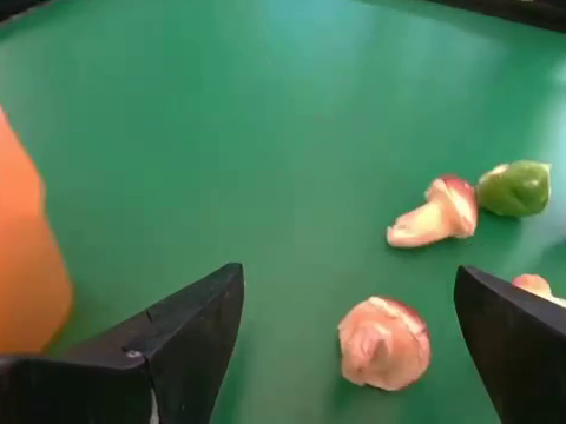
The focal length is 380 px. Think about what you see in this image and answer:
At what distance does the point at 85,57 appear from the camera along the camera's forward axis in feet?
0.758

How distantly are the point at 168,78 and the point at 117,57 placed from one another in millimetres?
39

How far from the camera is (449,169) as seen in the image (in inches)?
6.91

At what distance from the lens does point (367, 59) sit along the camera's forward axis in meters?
0.241

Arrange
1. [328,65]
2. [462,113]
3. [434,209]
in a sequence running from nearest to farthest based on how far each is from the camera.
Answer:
[434,209]
[462,113]
[328,65]

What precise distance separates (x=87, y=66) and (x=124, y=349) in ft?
0.691

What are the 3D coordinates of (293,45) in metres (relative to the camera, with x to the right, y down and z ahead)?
(0.007, -0.109, 0.250)

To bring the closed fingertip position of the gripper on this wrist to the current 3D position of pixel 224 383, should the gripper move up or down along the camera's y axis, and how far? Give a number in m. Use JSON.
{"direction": "down", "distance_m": 0.030}

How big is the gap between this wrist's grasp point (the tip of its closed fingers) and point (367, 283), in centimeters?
3.0

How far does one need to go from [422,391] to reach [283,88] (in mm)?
167

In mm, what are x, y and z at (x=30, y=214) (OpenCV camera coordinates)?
(-58, 1, 93)

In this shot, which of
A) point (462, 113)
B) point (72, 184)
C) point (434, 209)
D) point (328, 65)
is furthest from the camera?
point (328, 65)

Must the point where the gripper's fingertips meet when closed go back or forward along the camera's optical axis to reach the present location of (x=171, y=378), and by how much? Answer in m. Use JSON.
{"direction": "back", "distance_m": 0.044}

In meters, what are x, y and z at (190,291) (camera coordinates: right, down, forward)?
(-0.020, 0.017, 0.085)

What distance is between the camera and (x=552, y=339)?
2.59 inches

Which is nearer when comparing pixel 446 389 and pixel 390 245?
pixel 446 389

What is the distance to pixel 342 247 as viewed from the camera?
5.71 inches

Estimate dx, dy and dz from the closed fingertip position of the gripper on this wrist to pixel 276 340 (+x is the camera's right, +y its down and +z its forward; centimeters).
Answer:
(-2.2, 2.1, 1.4)

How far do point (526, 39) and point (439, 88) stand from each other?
11.9 centimetres

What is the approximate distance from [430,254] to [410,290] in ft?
0.063

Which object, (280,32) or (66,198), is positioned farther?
(280,32)

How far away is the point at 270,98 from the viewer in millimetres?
209

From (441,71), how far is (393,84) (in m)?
0.040

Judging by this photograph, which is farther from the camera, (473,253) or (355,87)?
(355,87)

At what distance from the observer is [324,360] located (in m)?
0.117

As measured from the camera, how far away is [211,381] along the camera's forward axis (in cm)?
8.2

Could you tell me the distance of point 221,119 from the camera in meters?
0.196
